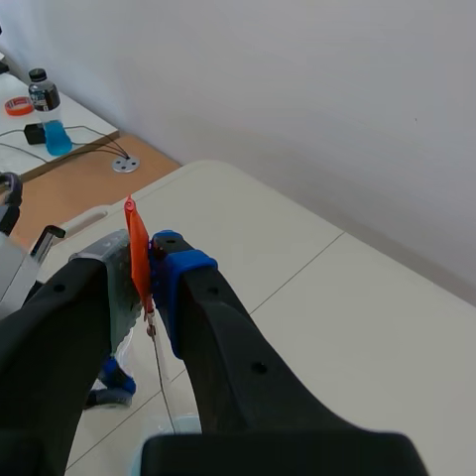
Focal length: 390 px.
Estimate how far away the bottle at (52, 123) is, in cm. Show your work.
True size ≈ 22.8 cm
Edge pixels: (35, 68), (63, 154)
Size in pixels = √((63 - 35)² + (154 - 68)²) = 90 px
Depth = focal length × true size / size in pixels = 390 × 22.8 / 90 = 98.8 cm
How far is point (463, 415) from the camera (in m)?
0.379
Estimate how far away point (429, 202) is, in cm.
58.0
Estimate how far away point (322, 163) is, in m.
0.692
